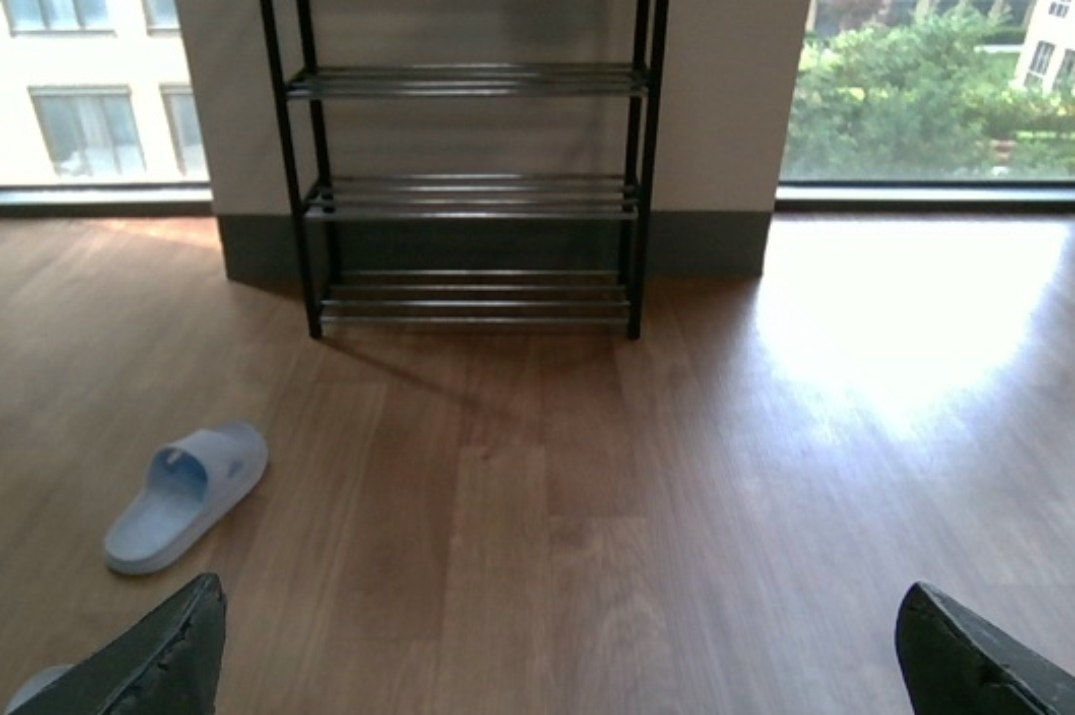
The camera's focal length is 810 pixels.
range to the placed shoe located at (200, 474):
87.0 cm
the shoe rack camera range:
134.0 cm
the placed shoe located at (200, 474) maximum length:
21.0 cm
